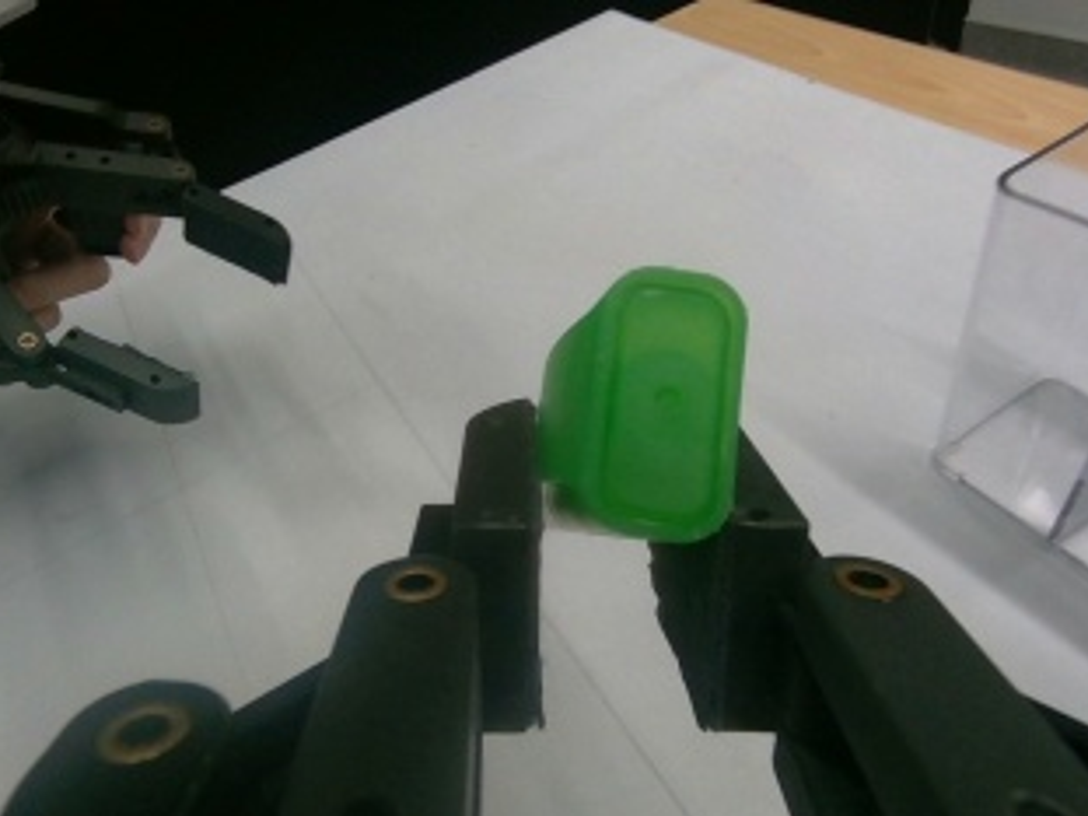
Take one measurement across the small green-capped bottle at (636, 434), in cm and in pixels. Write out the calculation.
Real span: about 2.7 cm
Opposite edges: (628, 535), (652, 266)
Apparent span = sqrt((652 - 628)^2 + (535 - 266)^2) = 270 px
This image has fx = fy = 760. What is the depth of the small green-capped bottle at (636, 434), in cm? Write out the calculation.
Depth = focal length * real span / apparent span = 760 * 2.7 / 270 = 7.6 cm
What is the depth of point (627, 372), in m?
0.076
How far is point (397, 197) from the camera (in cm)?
43.6
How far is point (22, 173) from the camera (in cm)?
24.3
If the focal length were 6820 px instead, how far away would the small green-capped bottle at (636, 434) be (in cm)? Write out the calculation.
Depth = focal length * real span / apparent span = 6820 * 2.7 / 270 = 68.2 cm
